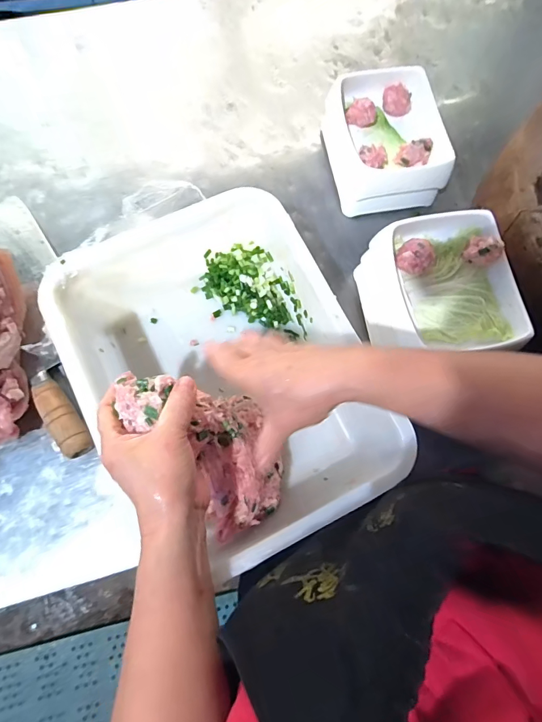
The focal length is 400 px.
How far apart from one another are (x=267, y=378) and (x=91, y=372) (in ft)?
0.590

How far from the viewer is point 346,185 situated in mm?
512

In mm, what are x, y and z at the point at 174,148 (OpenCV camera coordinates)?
(-133, -292, 547)

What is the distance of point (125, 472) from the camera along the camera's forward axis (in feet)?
0.967

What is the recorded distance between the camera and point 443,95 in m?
0.575

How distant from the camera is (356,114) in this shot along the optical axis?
0.491 m

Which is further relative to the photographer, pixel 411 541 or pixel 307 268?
pixel 307 268

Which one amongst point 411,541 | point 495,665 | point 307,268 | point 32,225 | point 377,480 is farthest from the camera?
point 32,225

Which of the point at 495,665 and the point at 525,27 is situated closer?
the point at 495,665

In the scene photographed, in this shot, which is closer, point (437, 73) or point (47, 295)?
point (47, 295)

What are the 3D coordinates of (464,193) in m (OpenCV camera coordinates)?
(0.266, -0.230, 0.546)

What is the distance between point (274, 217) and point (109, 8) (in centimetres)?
54.2

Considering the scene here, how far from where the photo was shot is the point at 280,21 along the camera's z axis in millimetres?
609

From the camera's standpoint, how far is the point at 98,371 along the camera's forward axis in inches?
15.32

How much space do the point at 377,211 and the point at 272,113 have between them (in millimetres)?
213

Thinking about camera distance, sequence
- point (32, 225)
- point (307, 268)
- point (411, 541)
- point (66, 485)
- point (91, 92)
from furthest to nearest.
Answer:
point (91, 92) → point (32, 225) → point (66, 485) → point (307, 268) → point (411, 541)

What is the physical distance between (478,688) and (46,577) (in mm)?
421

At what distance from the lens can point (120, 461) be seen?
0.299 m

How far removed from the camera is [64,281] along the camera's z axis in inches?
15.29

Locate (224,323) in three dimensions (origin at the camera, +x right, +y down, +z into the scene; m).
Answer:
(-0.057, -0.046, 0.487)

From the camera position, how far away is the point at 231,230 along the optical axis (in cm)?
44.1

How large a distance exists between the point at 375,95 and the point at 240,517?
1.735 feet

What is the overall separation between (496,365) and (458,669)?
17.1 cm
